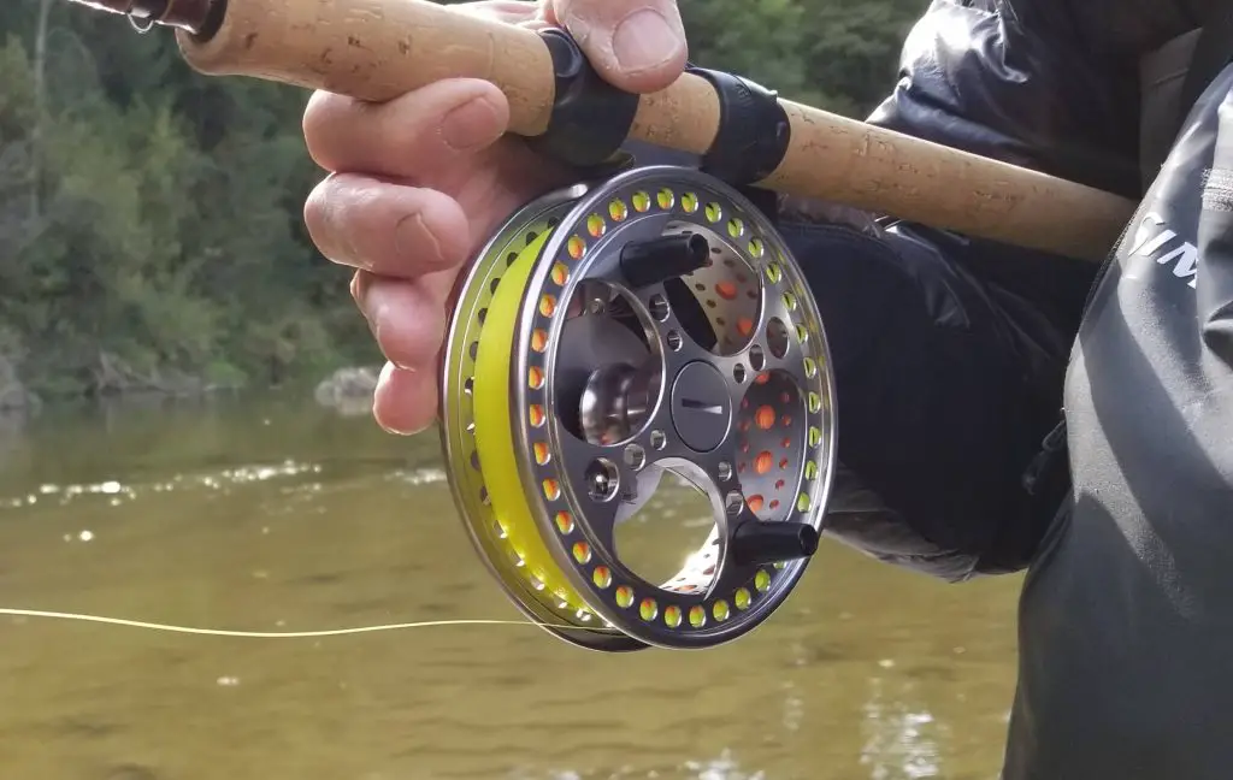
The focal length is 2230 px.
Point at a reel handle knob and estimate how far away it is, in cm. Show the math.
Position in the image: (772, 542)
Opposite edges: (729, 548), (818, 538)
Apparent size = √((818 - 729)² + (548 - 538)²) = 90 px
Actual size ≈ 2.1 cm
Depth = focal length × actual size / apparent size = 2230 × 2.1 / 90 = 52.0 cm
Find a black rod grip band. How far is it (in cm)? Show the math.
Position in the image: (582, 108)
Opposite edges: (564, 31), (597, 166)
Apparent size = √((597 - 564)² + (166 - 31)²) = 139 px
Actual size ≈ 3.2 cm
Depth = focal length × actual size / apparent size = 2230 × 3.2 / 139 = 51.3 cm
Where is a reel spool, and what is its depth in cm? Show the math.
Position in the image: (636, 403)
Opposite edges: (625, 173), (652, 643)
Apparent size = √((652 - 625)² + (643 - 173)²) = 471 px
Actual size ≈ 11.1 cm
Depth = focal length × actual size / apparent size = 2230 × 11.1 / 471 = 52.6 cm
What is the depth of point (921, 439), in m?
0.616
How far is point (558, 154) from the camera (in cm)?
52.0
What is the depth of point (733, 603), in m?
0.542
